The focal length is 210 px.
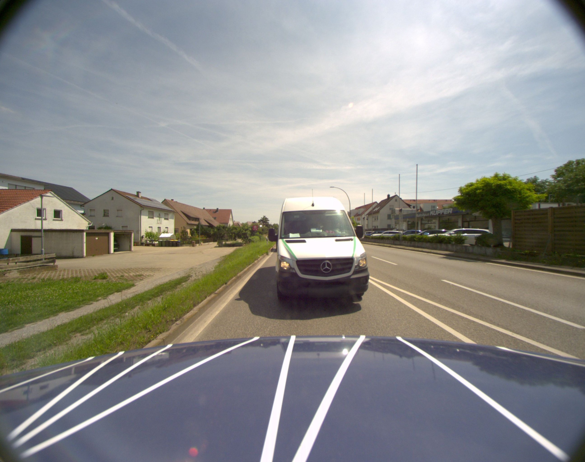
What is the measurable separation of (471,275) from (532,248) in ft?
13.2

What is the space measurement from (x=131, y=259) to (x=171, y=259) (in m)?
3.87

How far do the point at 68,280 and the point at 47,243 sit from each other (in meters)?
14.5

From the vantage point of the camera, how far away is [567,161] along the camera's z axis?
46183 millimetres

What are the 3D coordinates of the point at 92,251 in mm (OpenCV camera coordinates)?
(-18905, 1690, 19274)

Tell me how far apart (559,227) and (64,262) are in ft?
97.7

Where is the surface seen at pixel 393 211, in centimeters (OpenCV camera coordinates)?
(2779, -606, 5731)

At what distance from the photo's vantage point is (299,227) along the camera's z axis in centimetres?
615

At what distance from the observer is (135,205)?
111 ft

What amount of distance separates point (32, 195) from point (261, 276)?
27709 mm

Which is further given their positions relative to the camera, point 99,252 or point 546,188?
point 546,188

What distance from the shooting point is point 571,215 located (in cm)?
728

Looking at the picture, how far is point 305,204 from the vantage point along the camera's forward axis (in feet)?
18.6

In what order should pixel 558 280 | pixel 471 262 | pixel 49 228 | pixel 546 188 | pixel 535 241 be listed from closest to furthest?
pixel 558 280 < pixel 535 241 < pixel 471 262 < pixel 49 228 < pixel 546 188

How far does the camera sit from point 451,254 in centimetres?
1223

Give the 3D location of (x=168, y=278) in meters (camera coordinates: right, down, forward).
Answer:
(-5.95, 2.14, 9.80)

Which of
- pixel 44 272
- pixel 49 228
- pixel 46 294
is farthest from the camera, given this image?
pixel 49 228

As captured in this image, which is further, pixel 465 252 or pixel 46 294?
pixel 465 252

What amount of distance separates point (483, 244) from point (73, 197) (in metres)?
55.1

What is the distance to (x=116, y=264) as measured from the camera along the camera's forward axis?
14704 millimetres

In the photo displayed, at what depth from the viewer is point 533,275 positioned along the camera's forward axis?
6.93 meters

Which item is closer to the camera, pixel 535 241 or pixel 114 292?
pixel 114 292

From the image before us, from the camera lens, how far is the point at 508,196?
10.1 metres
